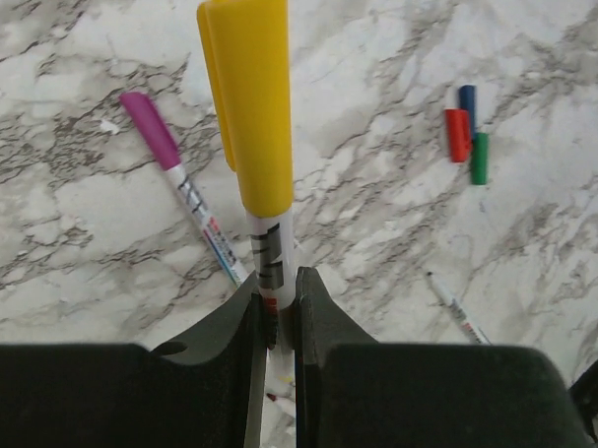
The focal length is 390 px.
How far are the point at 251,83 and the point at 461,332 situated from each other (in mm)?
329

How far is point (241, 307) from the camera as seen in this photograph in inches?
3.93

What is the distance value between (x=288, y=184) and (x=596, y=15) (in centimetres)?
45.9

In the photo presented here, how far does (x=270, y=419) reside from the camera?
0.832 ft

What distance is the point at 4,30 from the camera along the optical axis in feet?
0.574

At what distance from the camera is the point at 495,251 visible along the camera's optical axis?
33.8 cm

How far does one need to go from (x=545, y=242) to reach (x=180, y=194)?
34.6cm

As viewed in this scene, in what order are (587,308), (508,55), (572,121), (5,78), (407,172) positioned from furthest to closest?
(587,308) → (572,121) → (508,55) → (407,172) → (5,78)

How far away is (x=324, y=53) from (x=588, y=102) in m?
0.304

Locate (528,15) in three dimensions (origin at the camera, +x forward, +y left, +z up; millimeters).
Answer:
(329, -198, 180)

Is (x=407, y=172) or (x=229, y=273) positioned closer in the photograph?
(x=229, y=273)

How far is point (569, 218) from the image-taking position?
385 millimetres

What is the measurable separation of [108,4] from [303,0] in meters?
0.111

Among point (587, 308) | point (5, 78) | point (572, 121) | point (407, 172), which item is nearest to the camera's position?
point (5, 78)

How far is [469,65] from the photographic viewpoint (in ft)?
0.995

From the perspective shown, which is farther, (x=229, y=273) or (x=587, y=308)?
(x=587, y=308)

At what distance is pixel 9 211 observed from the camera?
0.181 metres

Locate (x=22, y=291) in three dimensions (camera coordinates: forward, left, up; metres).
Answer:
(0.187, 0.135, -0.033)

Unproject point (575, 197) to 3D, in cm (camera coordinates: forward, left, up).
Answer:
(38.6, -28.2, 2.7)

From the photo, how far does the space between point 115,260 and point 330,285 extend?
5.31 inches

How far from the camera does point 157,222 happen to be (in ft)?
0.693

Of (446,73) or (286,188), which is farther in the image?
(446,73)

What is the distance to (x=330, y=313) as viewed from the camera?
0.315 ft
